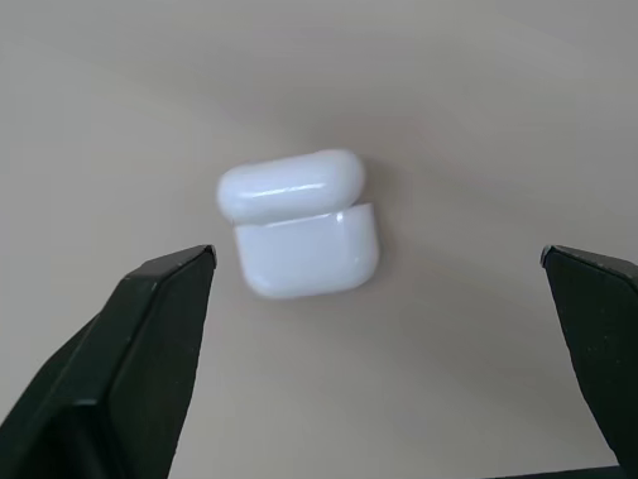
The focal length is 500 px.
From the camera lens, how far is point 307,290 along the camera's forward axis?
169 mm

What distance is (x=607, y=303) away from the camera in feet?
0.26

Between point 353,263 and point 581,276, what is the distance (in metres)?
0.09

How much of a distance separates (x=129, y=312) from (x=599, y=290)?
0.07 meters

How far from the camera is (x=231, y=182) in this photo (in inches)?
6.31

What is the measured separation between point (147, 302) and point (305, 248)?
98 mm

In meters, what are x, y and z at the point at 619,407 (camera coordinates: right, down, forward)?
(0.046, 0.026, 0.074)

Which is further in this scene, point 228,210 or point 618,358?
point 228,210

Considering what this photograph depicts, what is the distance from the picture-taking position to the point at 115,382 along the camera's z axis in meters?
0.06

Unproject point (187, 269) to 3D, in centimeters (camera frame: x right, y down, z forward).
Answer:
(-2.2, 0.5, 8.5)

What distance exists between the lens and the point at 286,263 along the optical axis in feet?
0.55

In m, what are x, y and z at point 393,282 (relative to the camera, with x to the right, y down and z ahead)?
(0.026, 0.015, 0.171)

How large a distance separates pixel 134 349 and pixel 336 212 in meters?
0.11

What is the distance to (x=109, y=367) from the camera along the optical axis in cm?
6.1

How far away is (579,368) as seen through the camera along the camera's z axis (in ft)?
0.28

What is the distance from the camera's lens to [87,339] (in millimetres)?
66

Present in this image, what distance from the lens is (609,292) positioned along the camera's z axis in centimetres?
7.8

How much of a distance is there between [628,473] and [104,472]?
73 mm
